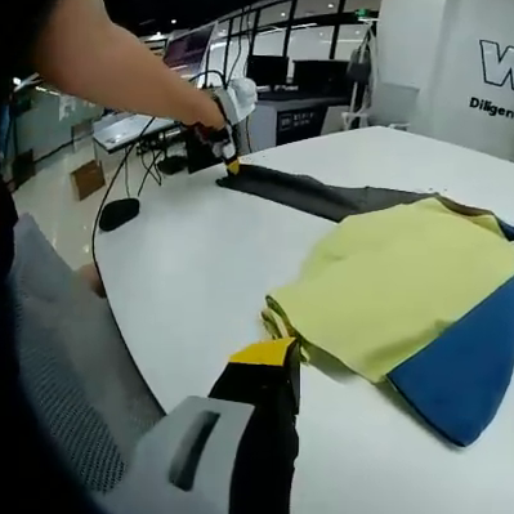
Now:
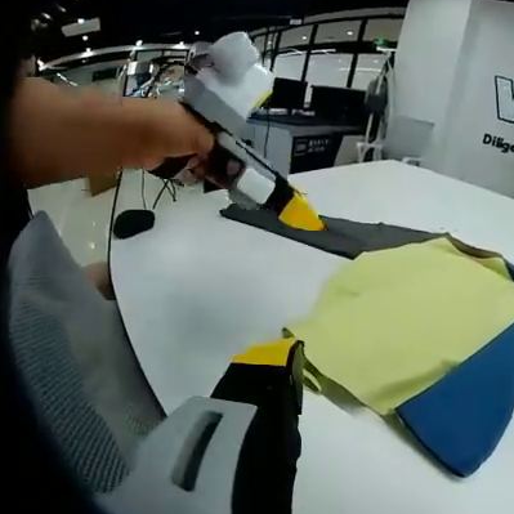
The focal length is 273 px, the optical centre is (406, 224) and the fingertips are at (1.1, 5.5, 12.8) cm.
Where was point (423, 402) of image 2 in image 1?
[417, 366]
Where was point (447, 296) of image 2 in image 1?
[438, 255]
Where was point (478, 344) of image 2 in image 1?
[472, 302]
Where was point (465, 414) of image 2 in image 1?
[461, 377]
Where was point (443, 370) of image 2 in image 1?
[436, 331]
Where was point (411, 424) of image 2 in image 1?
[405, 391]
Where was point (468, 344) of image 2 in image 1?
[461, 302]
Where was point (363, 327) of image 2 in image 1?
[351, 291]
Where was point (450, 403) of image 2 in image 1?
[445, 366]
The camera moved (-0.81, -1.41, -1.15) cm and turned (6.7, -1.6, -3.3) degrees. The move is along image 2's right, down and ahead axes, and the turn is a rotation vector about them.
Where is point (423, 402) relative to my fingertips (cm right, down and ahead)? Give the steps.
Same point in image 1: (417, 366)
Lens distortion: too large to triangulate
Depth by eye ≈ 19.5 cm
Right of the camera ≈ 1.5 cm
Down from the camera ≈ 15.2 cm
From the fingertips = (right, down, depth) - fingertips = (1.5, 15.2, 19.5) - (1.1, 5.5, 12.8) = (0.4, 9.7, 6.7) cm
Would the fingertips close on that exact spot? no
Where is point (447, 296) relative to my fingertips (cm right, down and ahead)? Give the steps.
Same point in image 1: (438, 255)
Lens distortion: small
Without the rotation = (438, 255) rotated by (-6.7, 1.6, 3.3) degrees = (444, 290)
Parallax in y = 290 - 296 = -6 px, too small to triangulate
Depth by eye ≈ 36.7 cm
Right of the camera ≈ 5.7 cm
Down from the camera ≈ 10.1 cm
From the fingertips = (right, down, depth) - fingertips = (5.7, 10.1, 36.7) - (1.1, 5.5, 12.8) = (4.6, 4.6, 23.9) cm
Would the fingertips close on that exact spot? no
